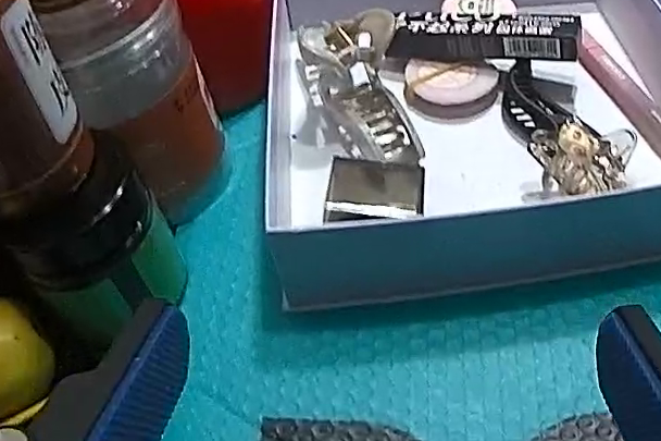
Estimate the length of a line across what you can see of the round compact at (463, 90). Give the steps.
Physical size ≈ 5.3 cm
Edges: (405, 87), (497, 92)
Size in pixels = sqrt((497 - 405)^2 + (92 - 87)^2) = 92 px
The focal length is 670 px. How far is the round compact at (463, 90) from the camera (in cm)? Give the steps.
Distance from the camera = focal length * physical size / size in pixels = 670 * 5.3 / 92 = 38.6 cm
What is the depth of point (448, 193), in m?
0.339
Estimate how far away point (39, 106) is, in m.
0.229
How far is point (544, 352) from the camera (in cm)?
27.3
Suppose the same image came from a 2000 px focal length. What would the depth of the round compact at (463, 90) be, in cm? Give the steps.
Distance from the camera = focal length * physical size / size in pixels = 2000 * 5.3 / 92 = 115.2 cm
